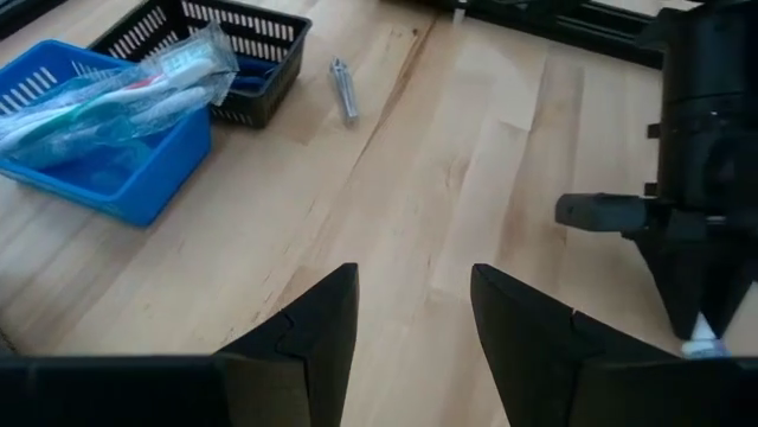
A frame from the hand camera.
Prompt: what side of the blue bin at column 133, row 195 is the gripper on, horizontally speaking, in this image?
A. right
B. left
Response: A

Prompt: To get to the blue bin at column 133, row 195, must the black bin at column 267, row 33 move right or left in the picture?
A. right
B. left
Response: B

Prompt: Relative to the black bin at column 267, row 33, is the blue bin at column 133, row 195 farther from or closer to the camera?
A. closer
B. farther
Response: A

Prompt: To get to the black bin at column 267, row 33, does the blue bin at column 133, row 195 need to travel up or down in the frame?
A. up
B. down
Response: A

